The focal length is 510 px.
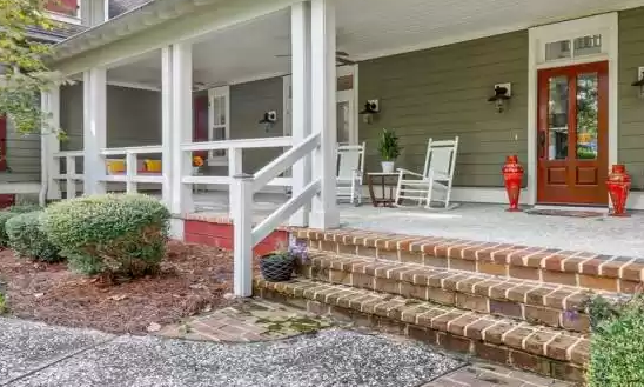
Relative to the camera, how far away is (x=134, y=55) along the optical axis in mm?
6937

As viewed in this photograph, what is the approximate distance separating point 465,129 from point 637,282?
14.0 ft

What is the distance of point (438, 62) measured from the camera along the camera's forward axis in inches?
273

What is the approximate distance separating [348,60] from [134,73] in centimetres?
387

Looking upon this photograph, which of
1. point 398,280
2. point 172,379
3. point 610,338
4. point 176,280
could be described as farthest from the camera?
point 176,280

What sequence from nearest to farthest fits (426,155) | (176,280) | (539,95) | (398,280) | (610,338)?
1. (610,338)
2. (398,280)
3. (176,280)
4. (539,95)
5. (426,155)

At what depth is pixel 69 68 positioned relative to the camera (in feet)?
26.9

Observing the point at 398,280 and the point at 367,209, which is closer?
the point at 398,280

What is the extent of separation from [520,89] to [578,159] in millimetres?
1120

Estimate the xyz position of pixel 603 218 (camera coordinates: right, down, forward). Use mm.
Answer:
(2798, 244, 4880)

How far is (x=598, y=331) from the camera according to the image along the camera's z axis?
5.93 feet

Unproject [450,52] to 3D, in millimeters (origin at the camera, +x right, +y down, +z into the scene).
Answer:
(1761, -1925, 6791)

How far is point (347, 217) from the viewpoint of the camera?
18.1 ft

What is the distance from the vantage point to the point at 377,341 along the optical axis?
9.89 feet

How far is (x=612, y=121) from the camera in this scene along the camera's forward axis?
17.8 feet

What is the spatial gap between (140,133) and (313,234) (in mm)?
7585

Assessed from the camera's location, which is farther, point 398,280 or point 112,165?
point 112,165

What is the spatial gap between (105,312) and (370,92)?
5243 mm

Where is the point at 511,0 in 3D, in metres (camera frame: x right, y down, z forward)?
(1.98, -2.01, 5.13)

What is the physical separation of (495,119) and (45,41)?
7.50 metres

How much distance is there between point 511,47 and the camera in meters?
6.19

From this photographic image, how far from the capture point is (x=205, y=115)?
10794 millimetres

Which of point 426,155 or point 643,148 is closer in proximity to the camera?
point 643,148
